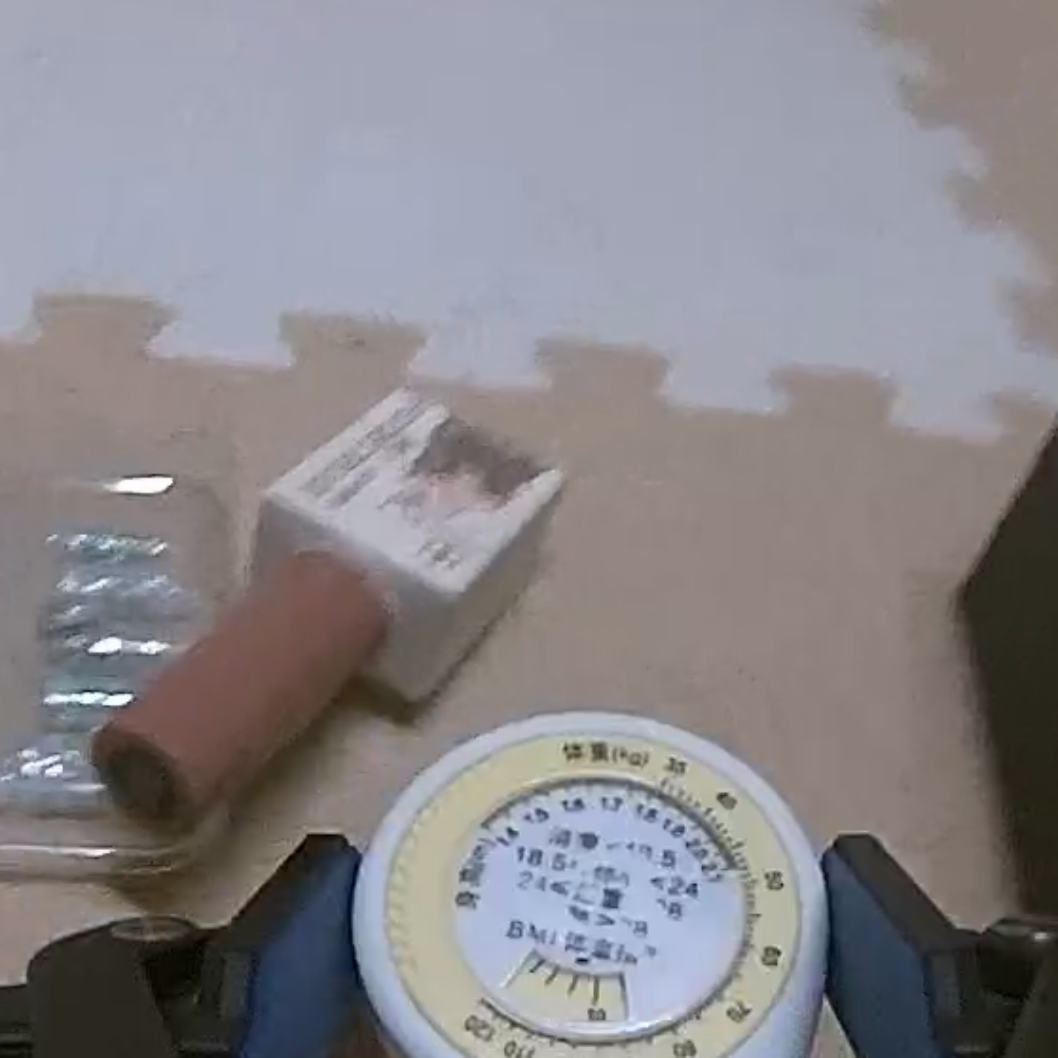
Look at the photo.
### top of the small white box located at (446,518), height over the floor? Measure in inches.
Its top is 1.1 inches up.

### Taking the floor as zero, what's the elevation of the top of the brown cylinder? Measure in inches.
It reaches 1.3 inches.

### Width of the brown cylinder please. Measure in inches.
Looks like 0.7 inches.

